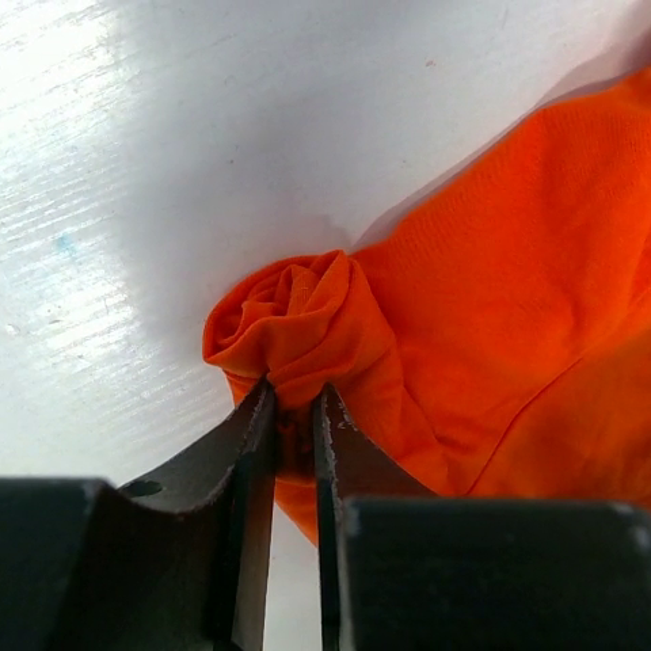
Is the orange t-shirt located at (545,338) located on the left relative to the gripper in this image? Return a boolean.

false

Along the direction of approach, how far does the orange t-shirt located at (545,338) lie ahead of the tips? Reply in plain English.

The forward offset of the orange t-shirt located at (545,338) from the gripper's fingertips along the gripper's pointing direction is 0.022 metres.

